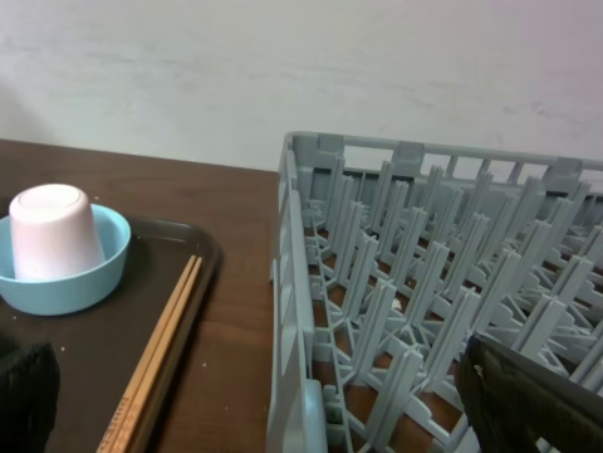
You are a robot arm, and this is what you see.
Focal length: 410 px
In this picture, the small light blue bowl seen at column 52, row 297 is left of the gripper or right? left
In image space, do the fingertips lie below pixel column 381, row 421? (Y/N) N
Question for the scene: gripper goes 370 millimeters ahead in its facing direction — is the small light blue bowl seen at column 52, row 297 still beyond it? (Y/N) N
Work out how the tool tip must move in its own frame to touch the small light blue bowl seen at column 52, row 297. left 152 millimeters; down 107 millimeters; forward 184 millimeters
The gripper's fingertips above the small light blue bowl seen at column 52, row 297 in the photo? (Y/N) N
